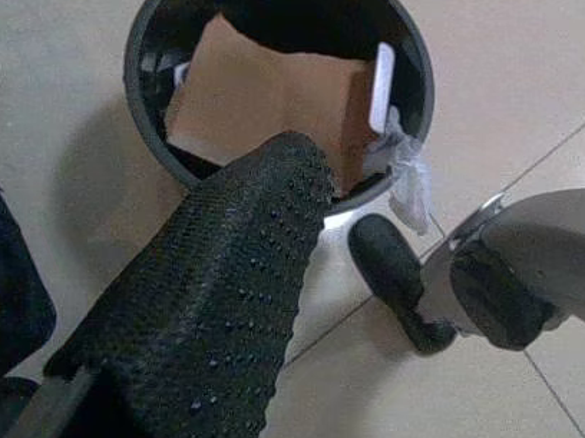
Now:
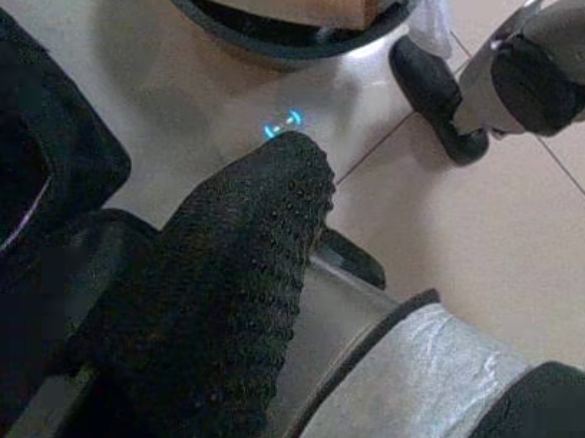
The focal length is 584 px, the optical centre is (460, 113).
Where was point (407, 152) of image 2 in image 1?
[364, 338]
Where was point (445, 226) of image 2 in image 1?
[400, 429]
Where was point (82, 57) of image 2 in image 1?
[36, 202]
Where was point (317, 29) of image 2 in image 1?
hidden
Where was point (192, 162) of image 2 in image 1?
hidden
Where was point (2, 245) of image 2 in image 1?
out of view
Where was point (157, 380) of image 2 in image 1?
on the gripper
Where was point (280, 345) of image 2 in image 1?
on the gripper
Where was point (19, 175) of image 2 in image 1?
out of view
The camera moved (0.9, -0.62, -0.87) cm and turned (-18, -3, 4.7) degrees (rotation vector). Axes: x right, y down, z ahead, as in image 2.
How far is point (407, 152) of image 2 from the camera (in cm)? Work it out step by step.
In image 1: (364, 338)
Lens distortion: small
With the camera's turn undone = (364, 338) rotated by (18, 3, -4.7) degrees = (411, 149)
Disparity in x = 411 − 407 = 4 px, too small to triangulate
Depth by eye ≈ 71.9 cm
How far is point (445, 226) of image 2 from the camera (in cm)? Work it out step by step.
In image 1: (400, 429)
Lens distortion: small
With the camera's turn undone = (400, 429) rotated by (18, 3, -4.7) degrees = (452, 222)
Disparity in x = 452 − 445 = 7 px, too small to triangulate
Depth by eye ≈ 73.0 cm
